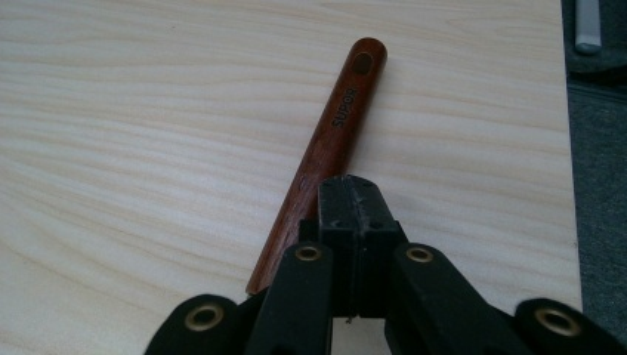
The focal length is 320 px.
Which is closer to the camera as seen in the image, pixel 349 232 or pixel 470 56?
pixel 349 232

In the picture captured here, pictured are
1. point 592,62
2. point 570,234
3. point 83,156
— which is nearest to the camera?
point 570,234

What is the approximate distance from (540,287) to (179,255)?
0.130 m

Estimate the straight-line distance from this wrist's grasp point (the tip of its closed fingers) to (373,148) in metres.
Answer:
0.039

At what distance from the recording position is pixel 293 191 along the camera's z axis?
0.102m

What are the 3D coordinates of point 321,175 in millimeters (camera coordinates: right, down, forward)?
(3, -1, 104)

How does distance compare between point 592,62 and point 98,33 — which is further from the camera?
point 592,62

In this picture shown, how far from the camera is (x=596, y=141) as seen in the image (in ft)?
2.631

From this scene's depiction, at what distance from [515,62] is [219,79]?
0.149m

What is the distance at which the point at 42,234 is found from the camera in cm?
12.8

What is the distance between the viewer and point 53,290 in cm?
11.7

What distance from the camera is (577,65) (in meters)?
0.916

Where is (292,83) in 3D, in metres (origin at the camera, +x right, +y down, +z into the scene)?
(-0.010, -0.047, 0.160)

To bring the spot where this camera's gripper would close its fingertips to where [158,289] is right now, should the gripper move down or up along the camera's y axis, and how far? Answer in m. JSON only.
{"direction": "down", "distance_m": 0.032}

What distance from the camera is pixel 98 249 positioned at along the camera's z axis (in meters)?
0.124

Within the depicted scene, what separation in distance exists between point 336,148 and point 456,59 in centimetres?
9.7

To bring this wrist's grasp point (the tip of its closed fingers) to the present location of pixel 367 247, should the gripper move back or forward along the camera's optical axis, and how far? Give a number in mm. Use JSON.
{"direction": "back", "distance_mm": 38}

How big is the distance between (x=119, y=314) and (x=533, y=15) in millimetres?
242

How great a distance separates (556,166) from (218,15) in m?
0.189

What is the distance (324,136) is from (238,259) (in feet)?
0.182

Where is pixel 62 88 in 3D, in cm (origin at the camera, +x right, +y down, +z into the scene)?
(-13.0, -4.7, 16.6)

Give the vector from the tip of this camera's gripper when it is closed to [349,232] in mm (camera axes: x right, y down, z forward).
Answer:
(0, 5, -37)

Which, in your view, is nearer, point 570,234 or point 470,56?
point 570,234

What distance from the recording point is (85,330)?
0.362ft

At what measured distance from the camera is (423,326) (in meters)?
0.055

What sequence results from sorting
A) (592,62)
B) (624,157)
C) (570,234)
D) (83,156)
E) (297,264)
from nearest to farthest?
(297,264) < (570,234) < (83,156) < (624,157) < (592,62)

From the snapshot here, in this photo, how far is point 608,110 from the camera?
0.841 metres
